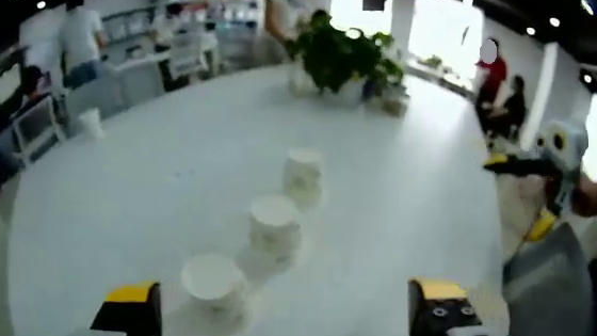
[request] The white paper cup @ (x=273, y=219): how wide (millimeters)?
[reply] 52
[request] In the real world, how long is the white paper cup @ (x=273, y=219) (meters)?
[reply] 0.079
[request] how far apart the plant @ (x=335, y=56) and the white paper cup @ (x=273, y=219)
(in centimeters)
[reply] 55.9
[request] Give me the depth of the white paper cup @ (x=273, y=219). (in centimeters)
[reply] 23.0
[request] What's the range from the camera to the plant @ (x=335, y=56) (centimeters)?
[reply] 56.6
